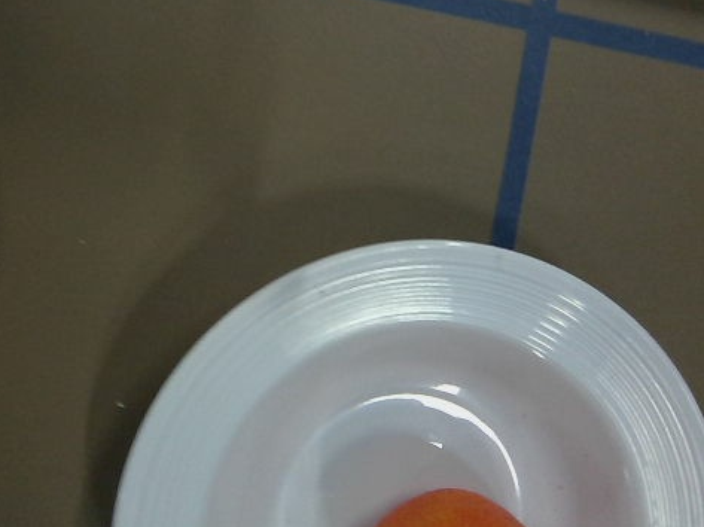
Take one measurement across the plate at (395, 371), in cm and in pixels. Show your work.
Physical size ≈ 19.2 cm
Edge pixels: (157, 398), (692, 398)
Size in pixels = 692 - 157 = 535 px
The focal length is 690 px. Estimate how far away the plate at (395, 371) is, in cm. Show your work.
Distance = focal length · physical size / size in pixels = 690 · 19.2 / 535 = 24.8 cm
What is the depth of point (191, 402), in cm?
23.3
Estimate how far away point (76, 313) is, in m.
0.26
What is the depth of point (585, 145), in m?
0.28
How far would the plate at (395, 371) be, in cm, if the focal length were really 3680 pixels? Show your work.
Distance = focal length · physical size / size in pixels = 3680 · 19.2 / 535 = 132.1 cm
